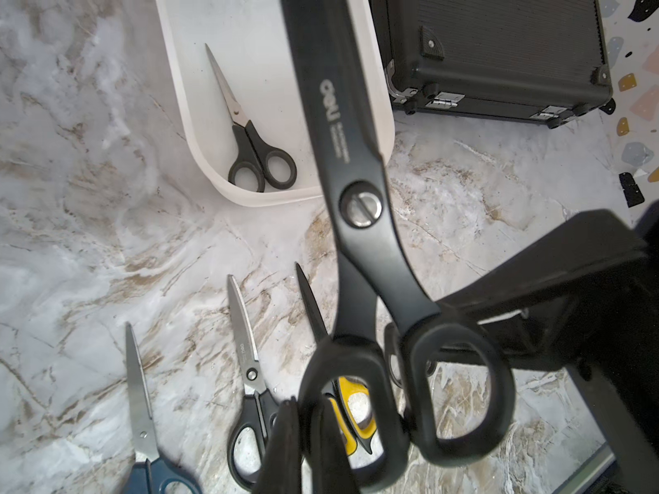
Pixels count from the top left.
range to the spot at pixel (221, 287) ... 23.3 cm
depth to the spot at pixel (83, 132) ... 20.5 cm
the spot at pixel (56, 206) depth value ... 19.3 cm
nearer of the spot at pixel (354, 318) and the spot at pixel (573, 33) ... The spot at pixel (354, 318)
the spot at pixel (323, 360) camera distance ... 8.1 cm
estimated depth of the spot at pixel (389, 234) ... 7.1 cm
